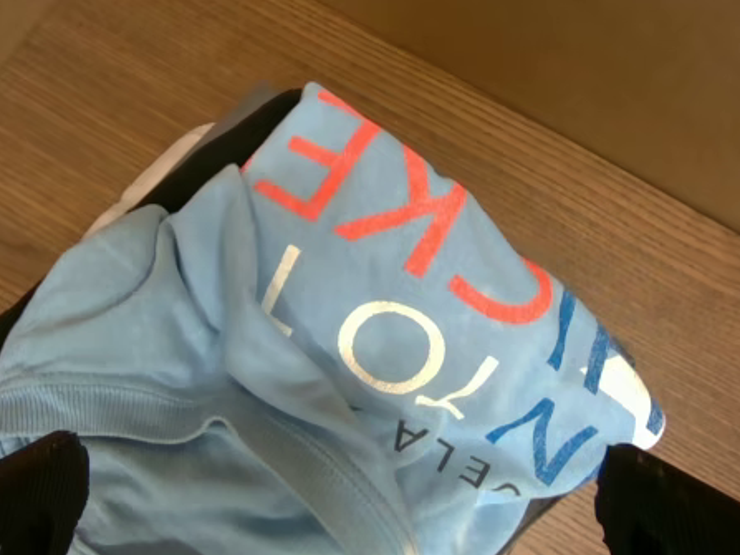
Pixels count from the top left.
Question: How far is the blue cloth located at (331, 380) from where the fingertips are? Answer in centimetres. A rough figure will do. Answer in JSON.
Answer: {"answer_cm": 10}

